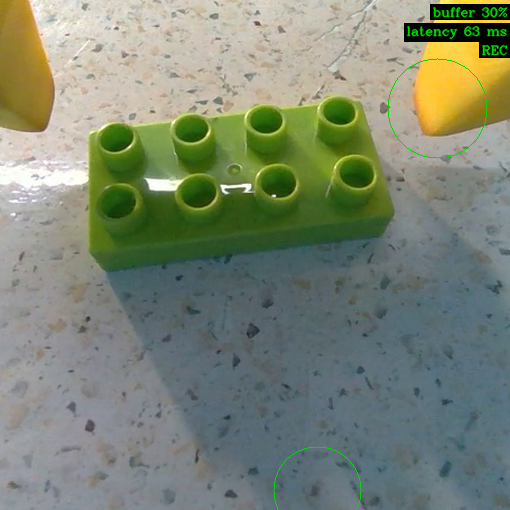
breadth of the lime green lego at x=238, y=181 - 3.3cm.
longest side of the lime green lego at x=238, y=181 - 6.2cm.
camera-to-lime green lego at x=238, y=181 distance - 9.2cm.
